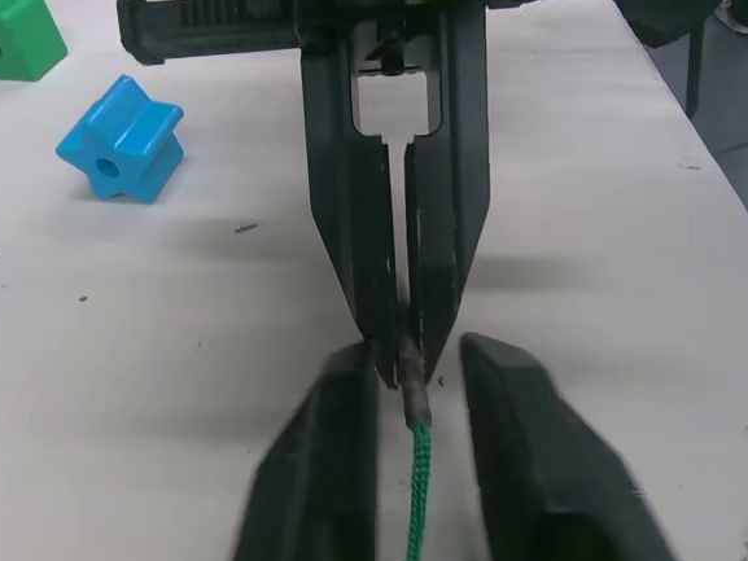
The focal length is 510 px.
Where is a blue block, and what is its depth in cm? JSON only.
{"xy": [121, 119], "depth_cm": 15.8}
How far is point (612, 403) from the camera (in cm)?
11.9
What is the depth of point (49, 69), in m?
0.231
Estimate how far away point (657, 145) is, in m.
0.191
